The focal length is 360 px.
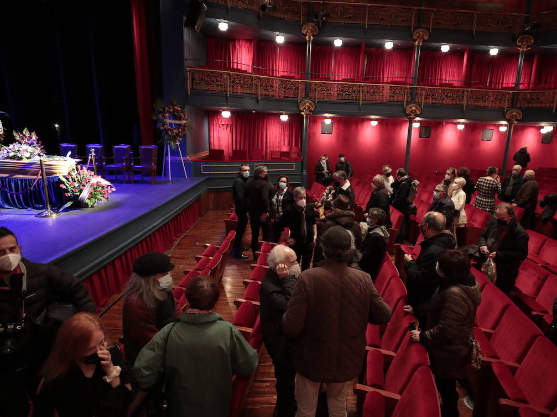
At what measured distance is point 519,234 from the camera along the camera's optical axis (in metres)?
3.38

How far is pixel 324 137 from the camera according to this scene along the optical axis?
13.3 metres

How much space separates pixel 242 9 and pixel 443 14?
6.81 m

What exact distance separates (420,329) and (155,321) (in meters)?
2.01

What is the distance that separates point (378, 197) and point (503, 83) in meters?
12.9

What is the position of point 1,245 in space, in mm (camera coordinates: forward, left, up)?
(2102, 1540, -209)

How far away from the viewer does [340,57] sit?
14114mm

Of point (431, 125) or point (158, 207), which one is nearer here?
point (158, 207)

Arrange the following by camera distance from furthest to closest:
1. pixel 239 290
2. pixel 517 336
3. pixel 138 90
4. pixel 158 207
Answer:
pixel 138 90, pixel 158 207, pixel 239 290, pixel 517 336

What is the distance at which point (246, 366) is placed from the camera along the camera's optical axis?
1.81 m

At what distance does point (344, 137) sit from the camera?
527 inches

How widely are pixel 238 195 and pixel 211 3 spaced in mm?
7330

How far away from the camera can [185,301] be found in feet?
11.1

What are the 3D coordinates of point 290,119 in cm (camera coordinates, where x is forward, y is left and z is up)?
(1383, -49, 343)

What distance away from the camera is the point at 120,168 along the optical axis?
900 cm

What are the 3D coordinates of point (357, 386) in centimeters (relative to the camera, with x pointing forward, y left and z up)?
(216, -48, -109)

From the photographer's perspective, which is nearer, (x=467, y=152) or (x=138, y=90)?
(x=138, y=90)

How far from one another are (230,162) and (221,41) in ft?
17.9

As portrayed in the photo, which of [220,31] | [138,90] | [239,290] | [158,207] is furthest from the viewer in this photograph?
[220,31]

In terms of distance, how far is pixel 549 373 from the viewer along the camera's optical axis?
2.15 meters

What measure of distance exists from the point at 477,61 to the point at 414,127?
167 inches

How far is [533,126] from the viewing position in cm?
1277
